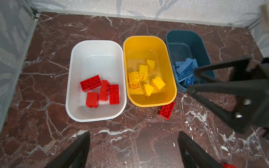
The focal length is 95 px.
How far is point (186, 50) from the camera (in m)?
0.444
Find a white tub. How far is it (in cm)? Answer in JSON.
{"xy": [95, 48], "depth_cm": 34.8}
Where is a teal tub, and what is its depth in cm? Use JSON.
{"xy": [183, 37], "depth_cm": 42.3}
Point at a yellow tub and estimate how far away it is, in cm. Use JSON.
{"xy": [144, 43], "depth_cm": 38.4}
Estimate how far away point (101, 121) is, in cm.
31.0
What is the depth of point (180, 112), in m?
0.354
